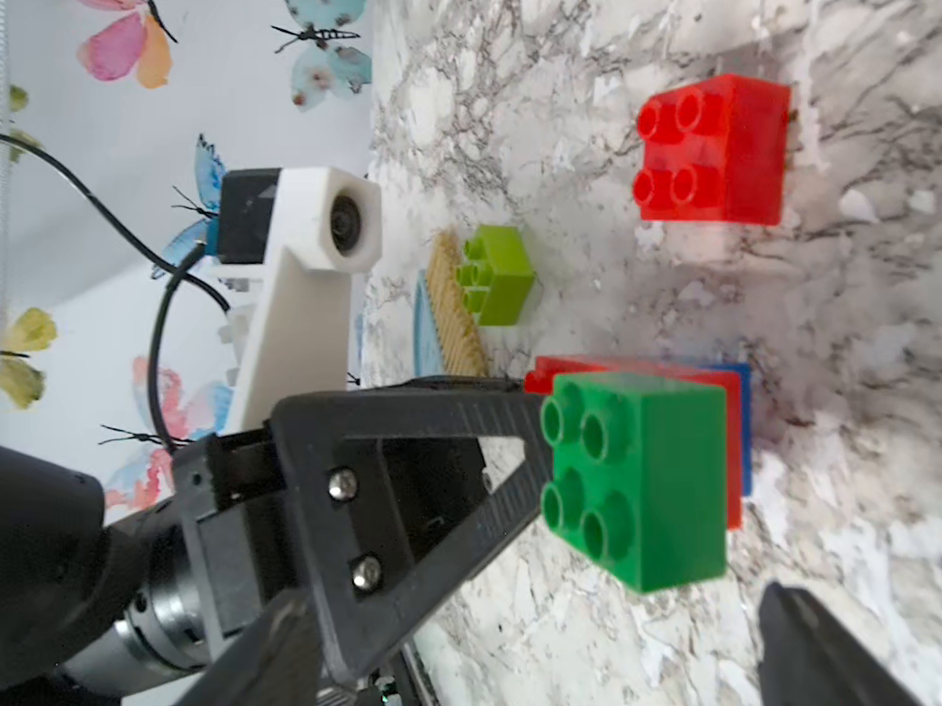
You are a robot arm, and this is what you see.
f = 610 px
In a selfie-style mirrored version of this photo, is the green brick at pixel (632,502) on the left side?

yes

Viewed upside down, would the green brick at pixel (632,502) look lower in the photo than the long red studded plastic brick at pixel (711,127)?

no

